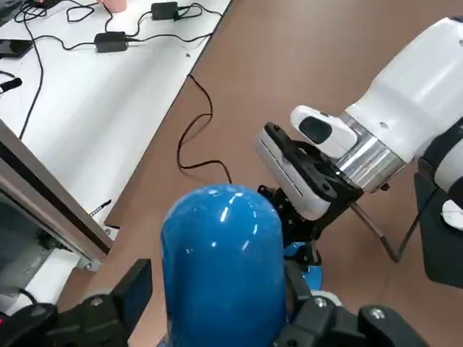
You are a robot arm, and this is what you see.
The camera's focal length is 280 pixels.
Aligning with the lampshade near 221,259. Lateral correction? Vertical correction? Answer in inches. right 0.2; up 0.9
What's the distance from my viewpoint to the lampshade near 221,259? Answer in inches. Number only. 4.4
